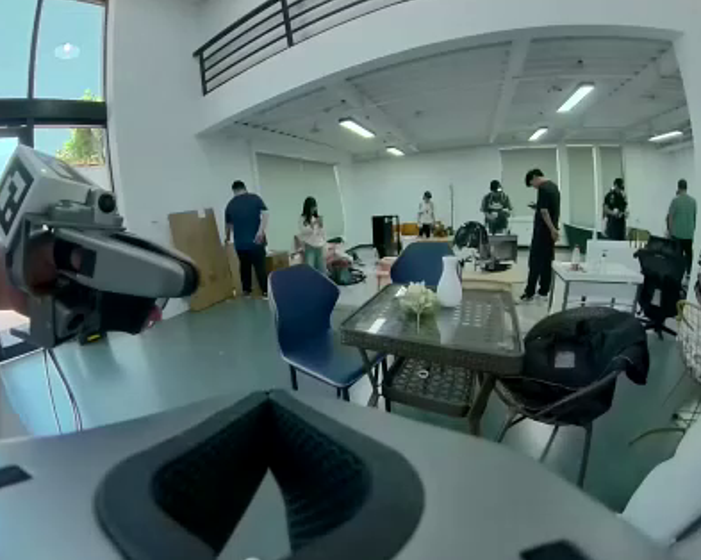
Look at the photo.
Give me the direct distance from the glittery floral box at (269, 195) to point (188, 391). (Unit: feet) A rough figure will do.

not in view

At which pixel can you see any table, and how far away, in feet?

(437, 323), 3 feet

